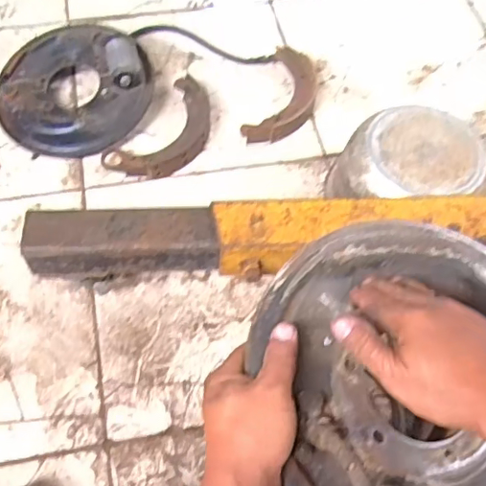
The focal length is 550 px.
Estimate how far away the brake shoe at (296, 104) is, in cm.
96.4
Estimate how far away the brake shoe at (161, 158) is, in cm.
91.8
